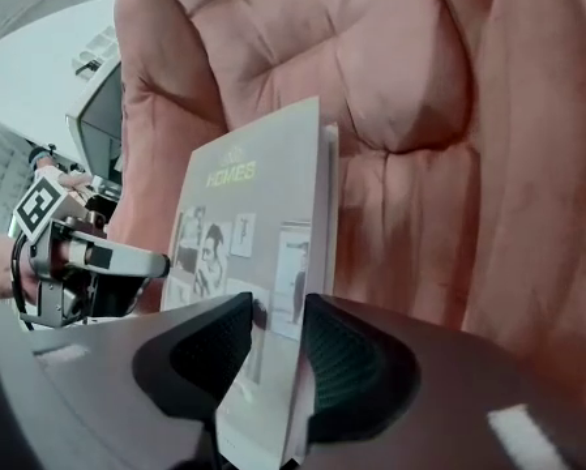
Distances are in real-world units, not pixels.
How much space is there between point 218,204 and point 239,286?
2.24 inches

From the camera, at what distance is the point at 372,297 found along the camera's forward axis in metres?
0.186

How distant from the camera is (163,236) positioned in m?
0.273

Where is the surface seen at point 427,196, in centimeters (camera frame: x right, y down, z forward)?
(11.2, -2.8, 14.6)

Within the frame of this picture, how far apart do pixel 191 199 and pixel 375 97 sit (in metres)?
0.195

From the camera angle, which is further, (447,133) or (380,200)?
(380,200)

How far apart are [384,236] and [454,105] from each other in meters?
0.131

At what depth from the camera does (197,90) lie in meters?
0.259

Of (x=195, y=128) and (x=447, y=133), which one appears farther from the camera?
(x=195, y=128)

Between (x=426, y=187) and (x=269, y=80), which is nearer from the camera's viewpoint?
(x=426, y=187)

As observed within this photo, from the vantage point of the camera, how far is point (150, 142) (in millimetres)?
260

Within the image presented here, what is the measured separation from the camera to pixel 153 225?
0.267m

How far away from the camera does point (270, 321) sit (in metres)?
0.110

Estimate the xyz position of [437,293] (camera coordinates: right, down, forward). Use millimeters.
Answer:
(113, 49, 139)

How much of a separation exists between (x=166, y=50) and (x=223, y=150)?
0.301 m

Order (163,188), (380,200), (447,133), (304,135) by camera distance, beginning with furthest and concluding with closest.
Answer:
(163,188) → (380,200) → (447,133) → (304,135)

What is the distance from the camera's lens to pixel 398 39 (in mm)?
106

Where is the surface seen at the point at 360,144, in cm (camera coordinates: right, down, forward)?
(8.0, -10.2, 20.7)

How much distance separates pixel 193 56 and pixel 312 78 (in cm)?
22.8

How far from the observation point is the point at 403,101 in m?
0.140

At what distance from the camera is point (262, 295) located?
113 millimetres

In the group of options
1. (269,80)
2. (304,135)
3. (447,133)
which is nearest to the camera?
(304,135)

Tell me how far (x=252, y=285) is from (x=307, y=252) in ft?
0.126
